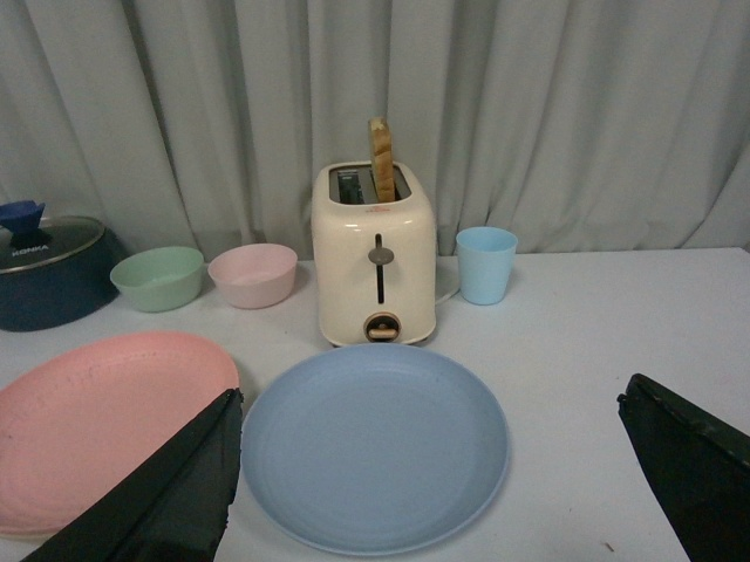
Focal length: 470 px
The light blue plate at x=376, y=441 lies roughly 0.330 m from the fingertips.
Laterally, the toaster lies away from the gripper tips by 0.012 m left.
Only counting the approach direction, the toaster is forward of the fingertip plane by 0.337 m.
